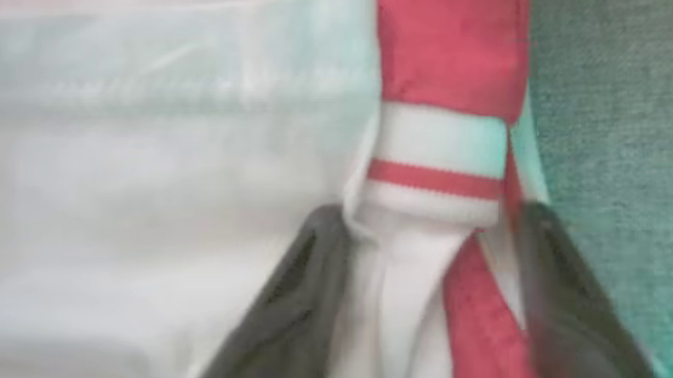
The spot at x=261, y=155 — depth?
102 millimetres
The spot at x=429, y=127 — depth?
96 millimetres
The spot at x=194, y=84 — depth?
104 millimetres
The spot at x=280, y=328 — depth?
84 millimetres
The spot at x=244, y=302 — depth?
99 millimetres
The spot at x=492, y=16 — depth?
93 millimetres
